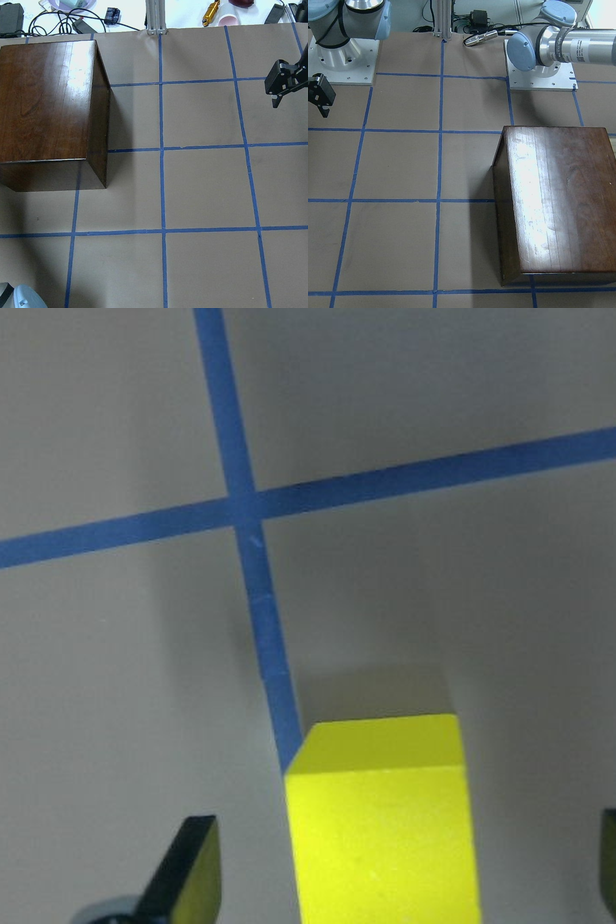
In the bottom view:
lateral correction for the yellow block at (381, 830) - Left 0.006 meters.
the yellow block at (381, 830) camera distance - 0.164 meters.
